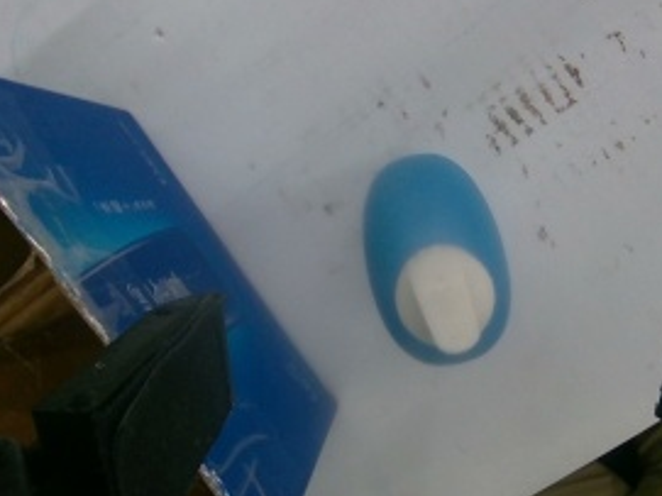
Would a 0.65in slot accommodate the white cap widthwise?
Answer: No.
